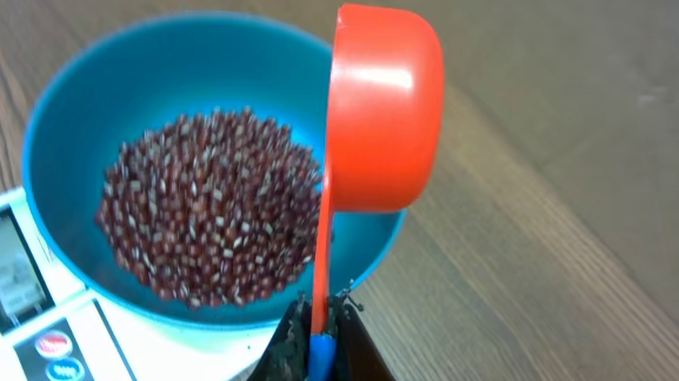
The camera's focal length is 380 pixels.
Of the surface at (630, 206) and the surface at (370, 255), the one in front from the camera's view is the surface at (370, 255).
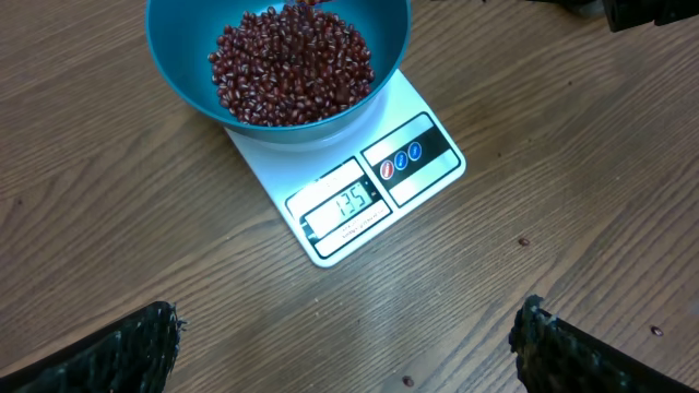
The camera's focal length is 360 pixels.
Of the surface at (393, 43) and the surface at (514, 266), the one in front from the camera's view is the surface at (393, 43).
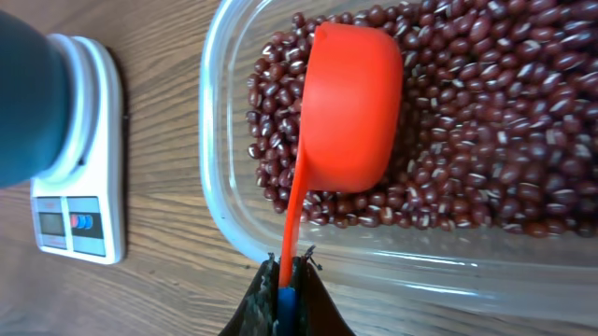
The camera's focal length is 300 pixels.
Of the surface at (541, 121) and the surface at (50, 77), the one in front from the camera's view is the surface at (541, 121).
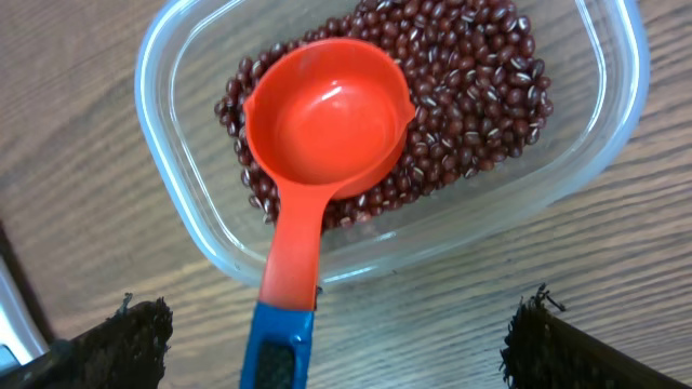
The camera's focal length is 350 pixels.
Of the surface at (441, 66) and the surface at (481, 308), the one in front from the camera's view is the surface at (441, 66).
